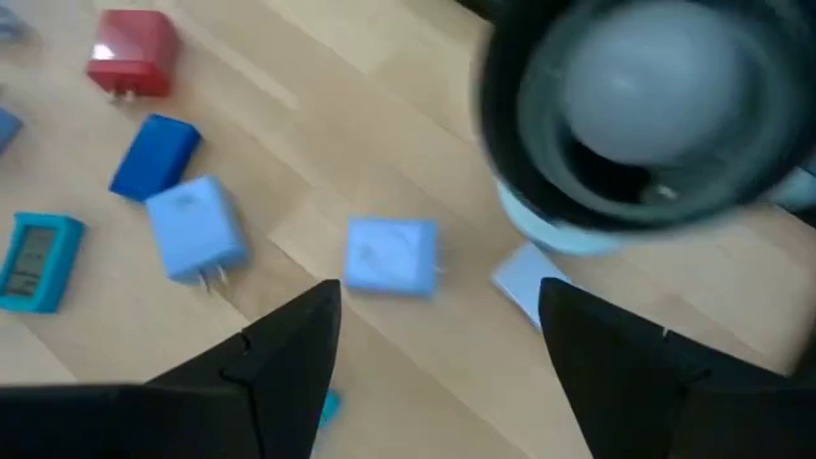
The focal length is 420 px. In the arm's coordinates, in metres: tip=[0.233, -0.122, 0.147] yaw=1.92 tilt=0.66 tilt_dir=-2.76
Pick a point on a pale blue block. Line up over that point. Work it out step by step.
Pale blue block: pixel (392, 242)
Where the gripper would land: (428, 332)
Gap right in the picture ≈ -0.023 m
Gap up in the picture ≈ 0.052 m
Picture right, in the arm's axes = (cos(yaw), sin(yaw)) = (cos(1.92), sin(1.92)) = (-0.342, 0.940)
Picture up, in the arm's axes = (-sin(yaw), cos(yaw)) = (-0.940, -0.342)
Move = gap right × picture right + gap up × picture up = -0.023 × (-0.342, 0.940) + 0.052 × (-0.940, -0.342) = (-0.041, -0.039) m
Goal = tip + move = (0.233, -0.122) + (-0.041, -0.039) = (0.192, -0.161) m
Length of the move = √((-0.041)² + (-0.039)²) = 0.057 m
Lined up already (within 0.02 m)? 0.057 ≥ 0.02, so no
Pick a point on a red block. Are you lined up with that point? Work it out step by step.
Red block: pixel (131, 63)
Where the gripper would land: (428, 332)
Gap right in the picture ≈ -0.209 m
Gap up in the picture ≈ 0.180 m
Picture right, in the arm's axes = (cos(yaw), sin(yaw)) = (cos(1.92), sin(1.92)) = (-0.342, 0.940)
Picture up, in the arm's axes = (-sin(yaw), cos(yaw)) = (-0.940, -0.342)
Move = gap right × picture right + gap up × picture up = -0.209 × (-0.342, 0.940) + 0.180 × (-0.940, -0.342) = (-0.098, -0.258) m
Goal = tip + move = (0.233, -0.122) + (-0.098, -0.258) = (0.135, -0.380) m
Length of the move = √((-0.098)² + (-0.258)²) = 0.276 m
Lined up (within 0.02 m)? 0.276 ≥ 0.02, so no
